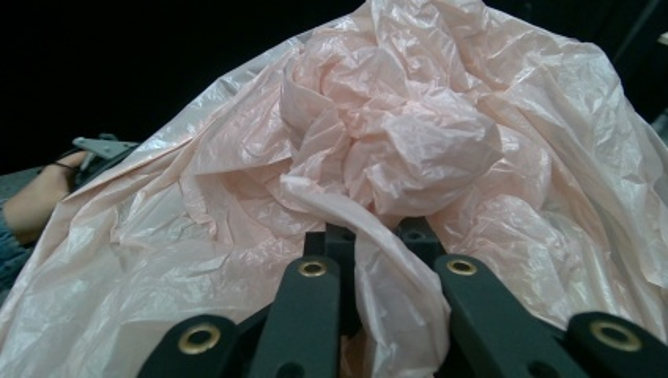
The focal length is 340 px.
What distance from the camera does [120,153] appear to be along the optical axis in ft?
1.439

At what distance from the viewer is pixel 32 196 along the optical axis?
40.9 centimetres

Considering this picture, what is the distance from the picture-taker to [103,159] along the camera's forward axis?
42.9 cm

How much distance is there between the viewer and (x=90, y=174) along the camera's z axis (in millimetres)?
432

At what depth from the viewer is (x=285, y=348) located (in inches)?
2.13

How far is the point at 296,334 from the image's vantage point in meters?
0.057
